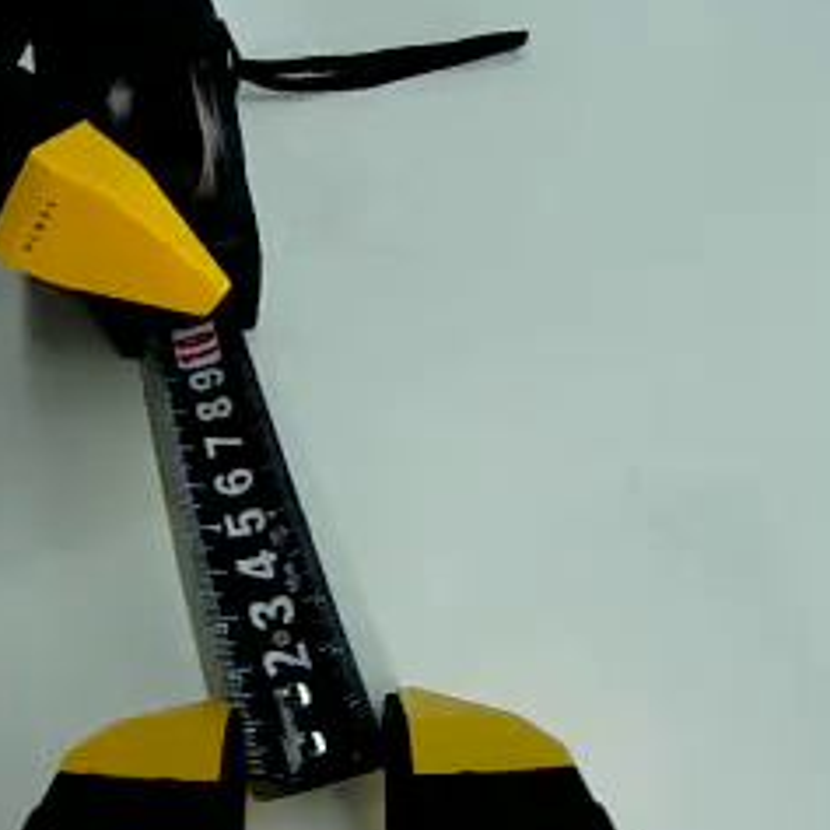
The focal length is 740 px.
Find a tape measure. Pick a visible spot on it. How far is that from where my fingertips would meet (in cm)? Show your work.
Where the fingertips would meet: at (347, 689), depth: about 12.5 cm
Tape measure: at (267, 625), depth: about 12.2 cm
Forward = object depth - fingertip depth = 12.2 - 12.5 = -0.3 cm
Right of the fingertips: about -1.4 cm
Down from the fingertips: about -1.5 cm
Straight-line distance = sqrt(forward^2 + right^2 + down^2) = sqrt((-0.3)^2 + (-1.4)^2 + (-1.5)^2) = 2.1 cm
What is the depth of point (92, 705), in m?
0.13
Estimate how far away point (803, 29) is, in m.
0.32
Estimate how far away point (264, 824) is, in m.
0.11
